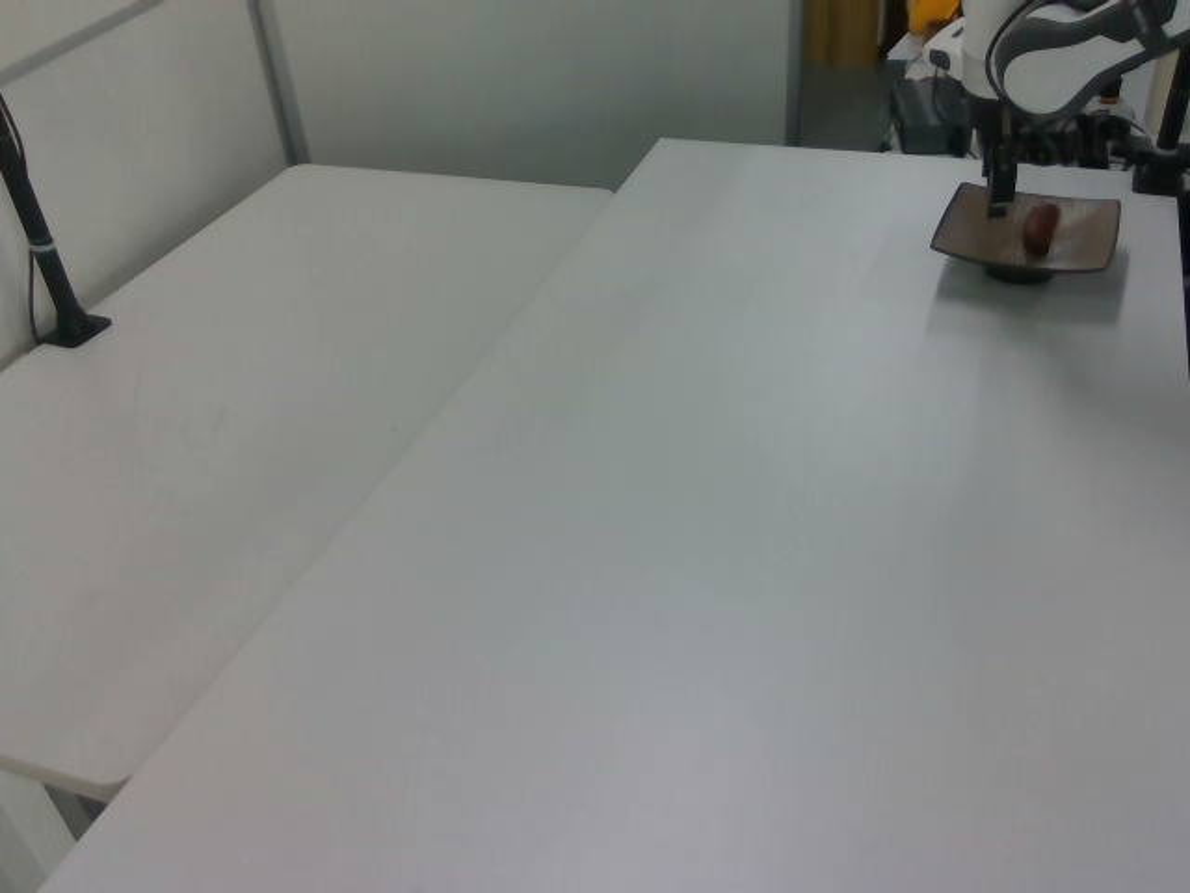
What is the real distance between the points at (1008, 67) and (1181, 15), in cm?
15.9
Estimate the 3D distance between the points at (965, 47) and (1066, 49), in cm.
18.2
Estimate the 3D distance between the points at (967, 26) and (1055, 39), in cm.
16.4
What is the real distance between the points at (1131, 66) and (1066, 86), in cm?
5.8
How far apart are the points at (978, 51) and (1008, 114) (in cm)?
9.1
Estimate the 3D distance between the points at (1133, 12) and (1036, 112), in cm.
13.2
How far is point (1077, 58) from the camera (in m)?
1.042
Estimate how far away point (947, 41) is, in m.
1.256
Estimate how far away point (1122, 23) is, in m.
1.001
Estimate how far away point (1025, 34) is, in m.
1.068
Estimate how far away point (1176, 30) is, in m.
0.981
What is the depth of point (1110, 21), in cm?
100.6
